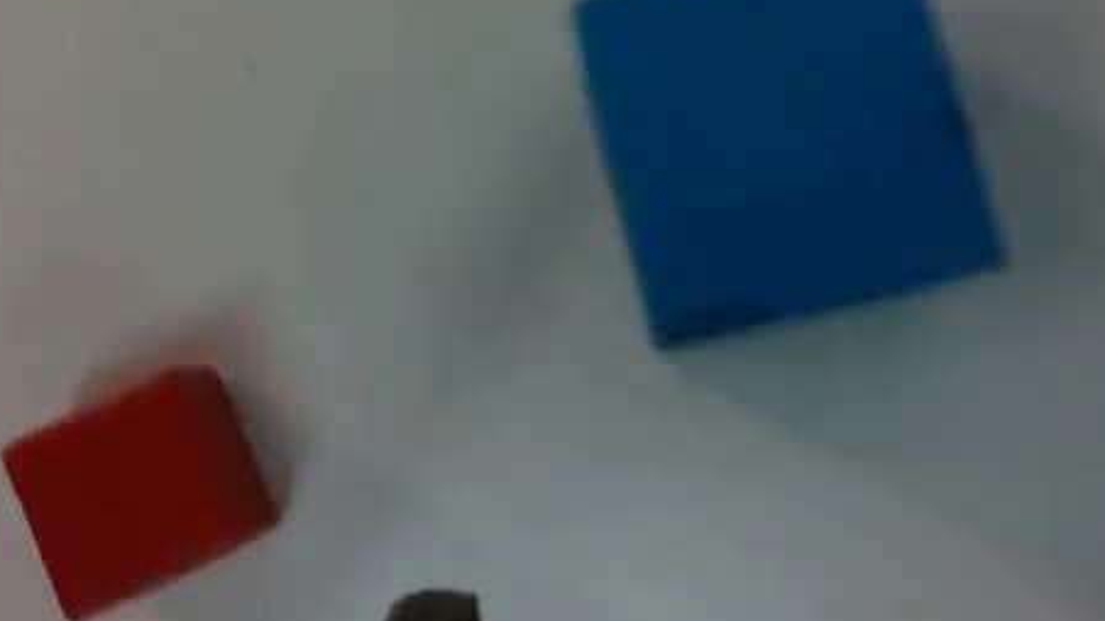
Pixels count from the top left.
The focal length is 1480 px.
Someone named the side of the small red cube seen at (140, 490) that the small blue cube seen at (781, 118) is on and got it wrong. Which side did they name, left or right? Left.
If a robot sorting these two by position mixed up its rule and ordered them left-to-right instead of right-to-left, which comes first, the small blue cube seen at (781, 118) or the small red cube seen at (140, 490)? The small red cube.
